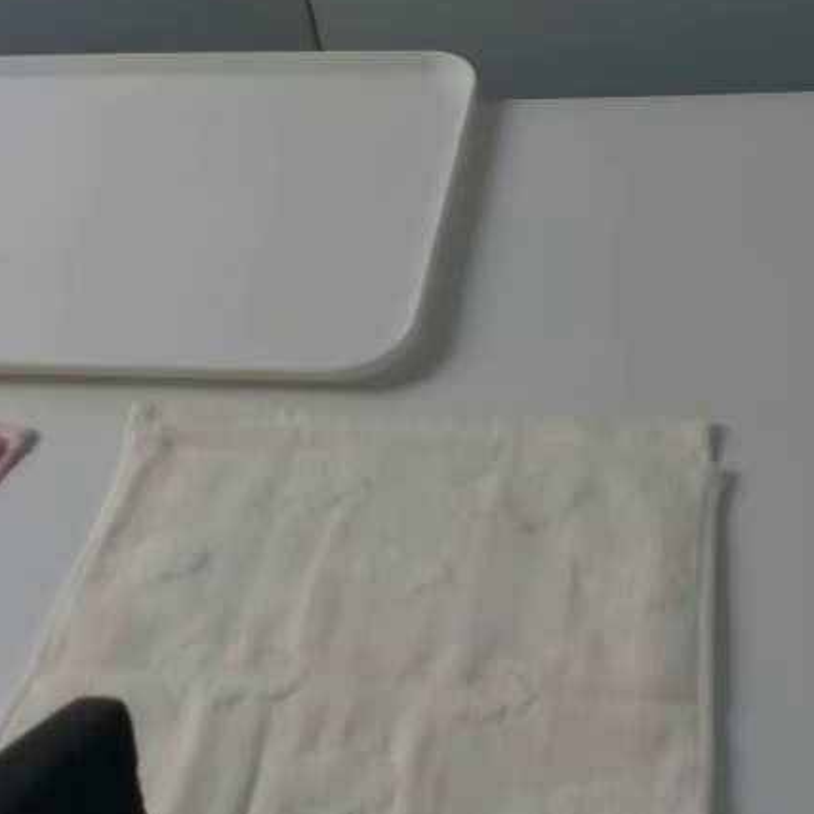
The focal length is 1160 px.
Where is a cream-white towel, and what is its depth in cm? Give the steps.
Pixel: (412, 624)
Edges: (43, 644), (712, 662)
Span in the image = √((712 − 43)² + (662 − 644)²) = 669 px
Actual span ≈ 24.3 cm
Depth = focal length × actual span ÷ span in the image = 1160 × 24.3 ÷ 669 = 42.1 cm
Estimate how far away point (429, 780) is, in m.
0.383
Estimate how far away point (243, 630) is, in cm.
42.6
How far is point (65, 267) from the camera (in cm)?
56.1
